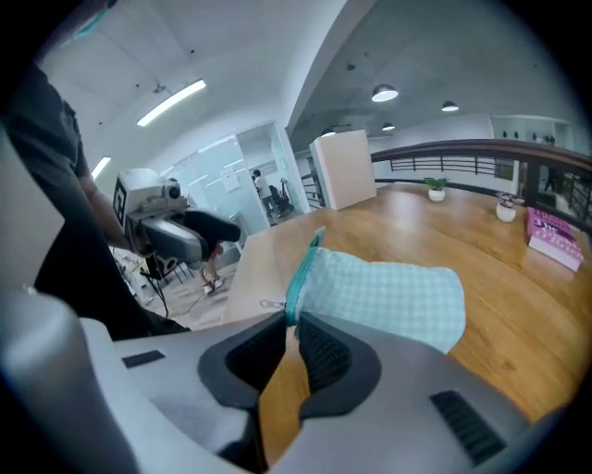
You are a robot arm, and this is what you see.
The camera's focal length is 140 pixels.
the surface at (226, 165) ↔ the surface at (403, 220) distance (meters): 3.19
the surface at (220, 170) camera distance (meters): 2.53
the surface at (215, 207) depth estimate (meters): 2.74
measured depth of the surface at (281, 146) (meters): 2.69
true distance the surface at (275, 268) to the surface at (281, 146) (meters): 3.19
range to the surface at (226, 165) (meters): 2.52
the surface at (403, 220) distance from viewpoint (meters): 0.35
